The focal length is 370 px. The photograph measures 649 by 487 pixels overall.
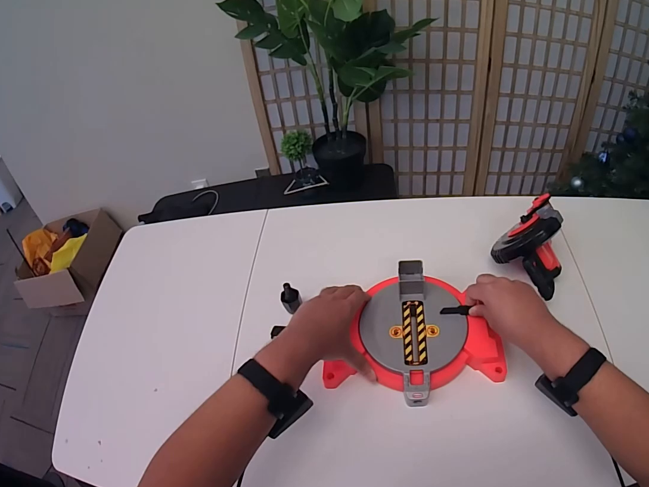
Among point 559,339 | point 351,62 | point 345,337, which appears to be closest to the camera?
point 559,339

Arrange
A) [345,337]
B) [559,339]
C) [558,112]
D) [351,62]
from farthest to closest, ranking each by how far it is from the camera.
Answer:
[558,112]
[351,62]
[345,337]
[559,339]

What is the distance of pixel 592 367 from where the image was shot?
0.959 ft

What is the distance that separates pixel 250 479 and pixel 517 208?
0.684 metres

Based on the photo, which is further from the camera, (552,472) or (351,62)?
(351,62)

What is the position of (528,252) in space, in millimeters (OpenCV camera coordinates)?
(304, 10, 488)

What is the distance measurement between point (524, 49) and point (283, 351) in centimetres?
116.4

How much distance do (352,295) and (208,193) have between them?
1.041m

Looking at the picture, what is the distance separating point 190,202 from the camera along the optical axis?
134.4 centimetres

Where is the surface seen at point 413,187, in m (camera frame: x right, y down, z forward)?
(0.348, -0.226, 1.409)

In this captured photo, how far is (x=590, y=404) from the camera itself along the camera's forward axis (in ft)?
0.899

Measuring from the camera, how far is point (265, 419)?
0.344 m

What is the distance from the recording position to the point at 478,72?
1042 mm

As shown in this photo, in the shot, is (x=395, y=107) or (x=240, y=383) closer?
(x=240, y=383)

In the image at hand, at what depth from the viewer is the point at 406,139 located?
4.152 feet

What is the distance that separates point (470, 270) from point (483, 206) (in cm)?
18.3

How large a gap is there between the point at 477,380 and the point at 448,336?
7.7cm

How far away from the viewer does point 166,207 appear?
1320 mm

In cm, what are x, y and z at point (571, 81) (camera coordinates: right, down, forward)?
(83.1, -60.9, 98.6)

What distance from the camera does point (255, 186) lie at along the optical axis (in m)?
1.373

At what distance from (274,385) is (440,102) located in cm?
109.4

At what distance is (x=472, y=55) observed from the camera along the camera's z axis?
100.6cm

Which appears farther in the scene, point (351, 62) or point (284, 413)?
point (351, 62)
